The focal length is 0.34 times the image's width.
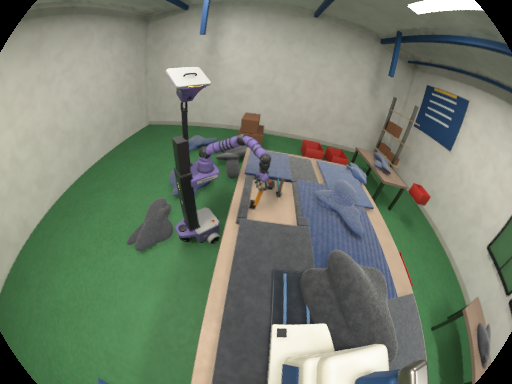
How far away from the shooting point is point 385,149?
365.2 cm

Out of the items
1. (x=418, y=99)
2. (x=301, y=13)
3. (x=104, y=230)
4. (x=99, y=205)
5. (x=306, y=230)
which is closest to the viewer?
(x=306, y=230)

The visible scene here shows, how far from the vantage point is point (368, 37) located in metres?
2.755

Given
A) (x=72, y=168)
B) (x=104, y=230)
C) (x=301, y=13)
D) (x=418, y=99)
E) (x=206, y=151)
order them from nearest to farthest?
(x=206, y=151) < (x=104, y=230) < (x=72, y=168) < (x=301, y=13) < (x=418, y=99)

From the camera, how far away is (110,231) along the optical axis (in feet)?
5.924

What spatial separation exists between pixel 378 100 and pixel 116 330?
7.173 m

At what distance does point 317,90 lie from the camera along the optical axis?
4073 mm

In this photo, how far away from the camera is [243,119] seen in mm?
3441

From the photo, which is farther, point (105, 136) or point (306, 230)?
point (105, 136)

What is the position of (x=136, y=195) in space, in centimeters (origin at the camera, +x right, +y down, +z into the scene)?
(-195.4, 5.7, 241.4)

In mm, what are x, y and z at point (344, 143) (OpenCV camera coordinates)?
(2817, -1544, 4963)

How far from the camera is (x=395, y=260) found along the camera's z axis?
1.131 metres

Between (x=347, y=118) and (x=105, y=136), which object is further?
(x=347, y=118)

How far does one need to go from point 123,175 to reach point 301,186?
323.0 centimetres

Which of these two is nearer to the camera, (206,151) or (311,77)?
(206,151)

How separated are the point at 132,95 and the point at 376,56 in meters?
7.109

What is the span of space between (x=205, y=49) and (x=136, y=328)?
5.747 meters

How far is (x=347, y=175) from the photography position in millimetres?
2063

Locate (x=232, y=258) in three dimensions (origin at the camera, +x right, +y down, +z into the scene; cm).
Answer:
(-15.2, 43.1, 107.6)

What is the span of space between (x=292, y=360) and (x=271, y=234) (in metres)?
0.849

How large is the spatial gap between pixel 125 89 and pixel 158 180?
3.264 m

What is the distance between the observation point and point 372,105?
4033 millimetres

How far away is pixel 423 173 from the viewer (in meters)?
3.141
